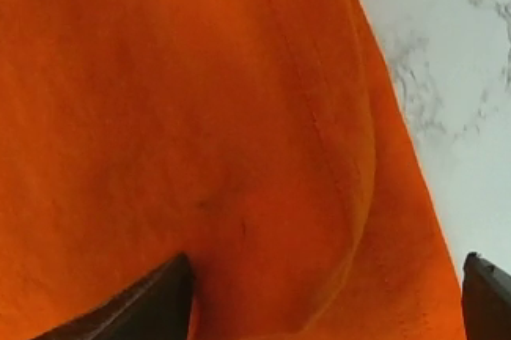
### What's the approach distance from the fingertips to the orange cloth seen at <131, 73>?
2.8 centimeters forward.

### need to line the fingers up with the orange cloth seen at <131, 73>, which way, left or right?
Left for the orange cloth seen at <131, 73>.

